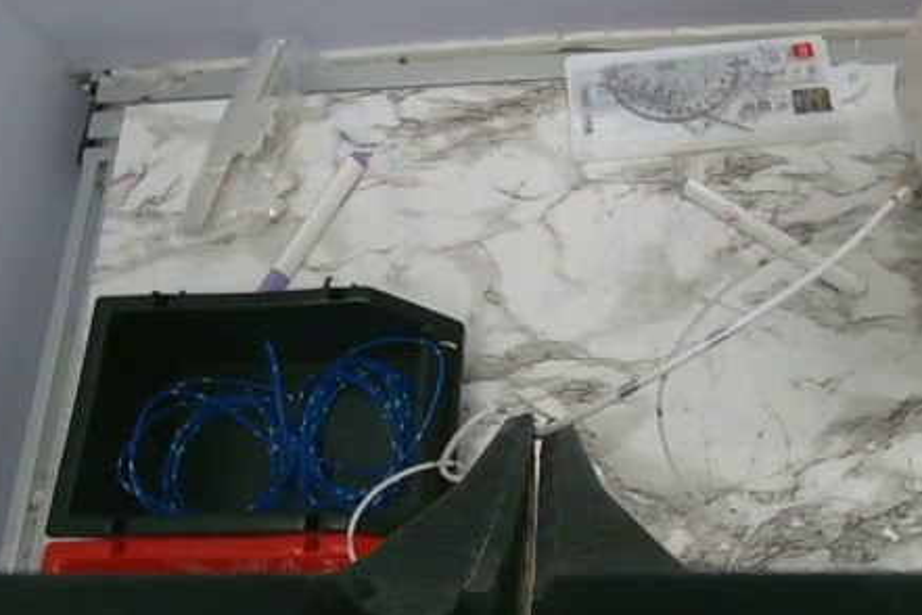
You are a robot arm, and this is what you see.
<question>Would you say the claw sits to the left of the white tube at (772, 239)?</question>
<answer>Yes.</answer>
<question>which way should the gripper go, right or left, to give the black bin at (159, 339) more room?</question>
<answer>right</answer>
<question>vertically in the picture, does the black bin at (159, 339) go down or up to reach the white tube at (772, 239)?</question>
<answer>up</answer>
